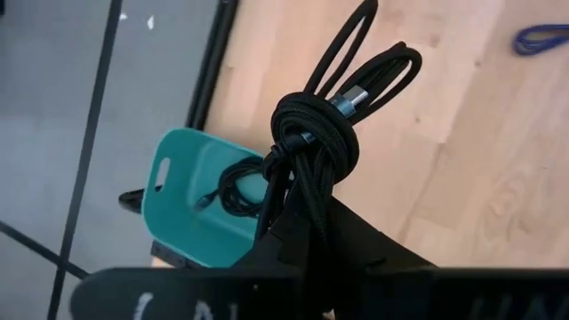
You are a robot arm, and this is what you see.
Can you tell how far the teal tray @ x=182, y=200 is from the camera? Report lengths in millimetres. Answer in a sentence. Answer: I'd say 405 mm.
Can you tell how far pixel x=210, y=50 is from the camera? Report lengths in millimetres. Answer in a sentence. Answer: I'd say 374 mm.
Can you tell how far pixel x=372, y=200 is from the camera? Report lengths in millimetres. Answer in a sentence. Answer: I'd say 349 mm.
